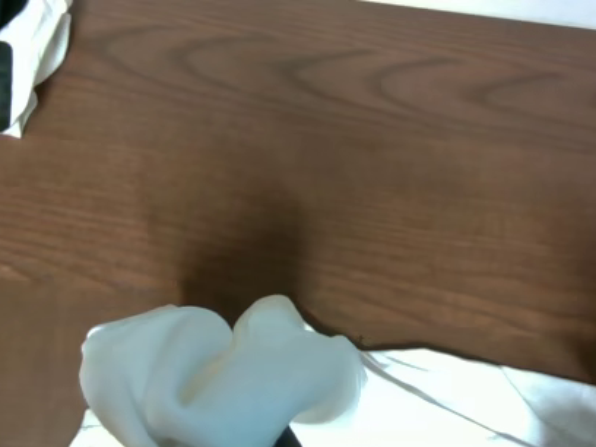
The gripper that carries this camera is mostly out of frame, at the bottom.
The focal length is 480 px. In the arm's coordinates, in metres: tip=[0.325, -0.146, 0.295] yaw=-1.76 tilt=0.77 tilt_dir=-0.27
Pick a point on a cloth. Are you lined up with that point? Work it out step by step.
Cloth: pixel (469, 438)
Spot straight below the gripper: (240, 431)
Gap right in the image ≈ 0.203 m
Gap up in the image ≈ -0.014 m
Image right, in the arm's axes = (cos(yaw), sin(yaw)) = (cos(-1.76), sin(-1.76)) = (-0.188, -0.982)
Image up, in the arm's axes = (-sin(yaw), cos(yaw)) = (0.982, -0.188)
Move = gap right · image right + gap up · image up = 0.203 · (-0.188, -0.982) + (-0.014) · (0.982, -0.188) = (-0.052, -0.197) m
Goal = tip + move = (0.325, -0.146) + (-0.052, -0.197) = (0.273, -0.343) m
Distance to move = √((-0.052)² + (-0.197)²) = 0.204 m
Lined up (within 0.02 m)? 0.204 ≥ 0.02, so no
